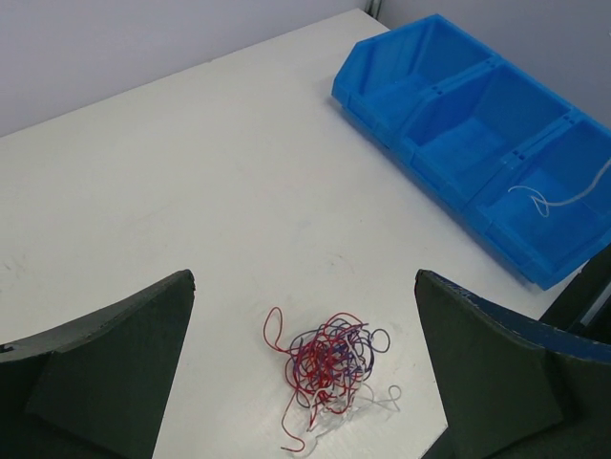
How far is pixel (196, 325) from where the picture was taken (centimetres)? About 44.7 cm
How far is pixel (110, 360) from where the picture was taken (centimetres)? About 8.7 cm
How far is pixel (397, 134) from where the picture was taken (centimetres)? About 57.8 cm
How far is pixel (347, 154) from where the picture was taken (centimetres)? About 61.9 cm
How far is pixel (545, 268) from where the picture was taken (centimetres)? About 47.9 cm
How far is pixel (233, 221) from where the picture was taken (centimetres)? About 52.9 cm
